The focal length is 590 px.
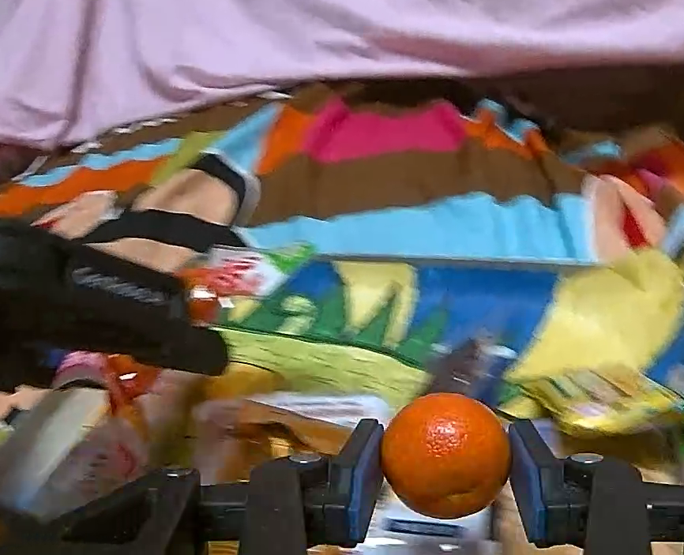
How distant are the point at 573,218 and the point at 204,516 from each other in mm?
374

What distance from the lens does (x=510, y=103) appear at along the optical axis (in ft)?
1.839

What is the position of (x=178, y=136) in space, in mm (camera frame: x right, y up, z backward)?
(-174, 146, -593)

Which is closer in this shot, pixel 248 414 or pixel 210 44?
pixel 248 414

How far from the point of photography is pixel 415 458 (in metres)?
0.124

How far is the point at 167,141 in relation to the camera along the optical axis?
59.3cm

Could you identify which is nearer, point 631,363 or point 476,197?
point 631,363

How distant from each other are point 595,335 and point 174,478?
11.46 inches

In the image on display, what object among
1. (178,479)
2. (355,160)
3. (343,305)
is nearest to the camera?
(178,479)

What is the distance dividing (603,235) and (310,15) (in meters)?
0.401

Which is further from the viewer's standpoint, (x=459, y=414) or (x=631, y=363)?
(x=631, y=363)

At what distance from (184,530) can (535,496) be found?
6.1cm

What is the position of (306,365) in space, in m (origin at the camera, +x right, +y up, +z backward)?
(-0.022, -0.053, -0.357)

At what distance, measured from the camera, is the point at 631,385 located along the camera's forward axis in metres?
0.224

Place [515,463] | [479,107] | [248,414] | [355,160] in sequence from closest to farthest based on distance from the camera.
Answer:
1. [515,463]
2. [248,414]
3. [355,160]
4. [479,107]

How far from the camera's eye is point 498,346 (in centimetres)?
33.7

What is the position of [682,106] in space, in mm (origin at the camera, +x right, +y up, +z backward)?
(384, 203, -580)

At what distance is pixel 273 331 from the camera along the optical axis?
0.395 m

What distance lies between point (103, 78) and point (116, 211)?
0.401 m

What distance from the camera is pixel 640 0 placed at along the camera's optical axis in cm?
43.5

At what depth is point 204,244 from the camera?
0.473 meters

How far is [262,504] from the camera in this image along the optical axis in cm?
8.2

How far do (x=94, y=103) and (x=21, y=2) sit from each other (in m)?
0.264
